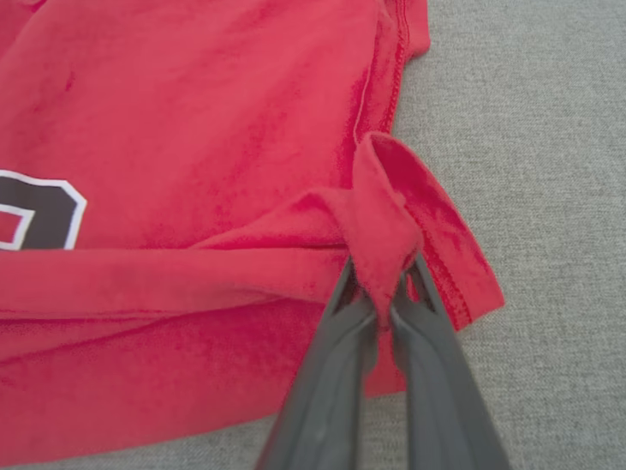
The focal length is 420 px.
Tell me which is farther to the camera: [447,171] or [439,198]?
[447,171]

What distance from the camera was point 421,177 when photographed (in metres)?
0.135

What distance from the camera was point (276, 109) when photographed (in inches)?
6.89

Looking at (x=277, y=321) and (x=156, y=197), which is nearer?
(x=277, y=321)

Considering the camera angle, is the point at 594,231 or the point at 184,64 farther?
the point at 184,64

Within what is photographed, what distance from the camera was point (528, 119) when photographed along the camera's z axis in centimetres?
16.7

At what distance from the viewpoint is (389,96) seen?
0.171 m

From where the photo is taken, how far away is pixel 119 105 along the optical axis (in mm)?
189

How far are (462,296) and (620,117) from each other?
0.387ft

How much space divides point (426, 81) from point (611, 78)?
91 mm

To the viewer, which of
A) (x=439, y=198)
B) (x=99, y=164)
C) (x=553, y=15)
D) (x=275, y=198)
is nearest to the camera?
(x=439, y=198)

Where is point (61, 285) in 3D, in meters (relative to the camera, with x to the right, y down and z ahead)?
(-0.070, 0.014, 0.135)

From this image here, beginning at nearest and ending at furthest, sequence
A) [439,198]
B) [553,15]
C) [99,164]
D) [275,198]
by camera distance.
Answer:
[439,198] → [275,198] → [99,164] → [553,15]

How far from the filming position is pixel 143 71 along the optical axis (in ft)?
0.645

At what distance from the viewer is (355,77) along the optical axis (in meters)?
0.174

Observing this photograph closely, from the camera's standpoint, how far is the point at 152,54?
20.2 centimetres

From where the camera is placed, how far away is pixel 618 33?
0.189 meters

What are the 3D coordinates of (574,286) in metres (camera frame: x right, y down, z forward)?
(0.090, 0.018, 0.133)

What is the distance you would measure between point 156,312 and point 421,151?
109 millimetres

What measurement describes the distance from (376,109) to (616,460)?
0.145 m

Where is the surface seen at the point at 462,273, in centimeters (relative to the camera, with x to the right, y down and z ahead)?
(4.8, 1.3, 13.1)

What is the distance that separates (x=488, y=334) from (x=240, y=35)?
17.2cm

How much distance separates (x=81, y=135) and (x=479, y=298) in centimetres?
16.5
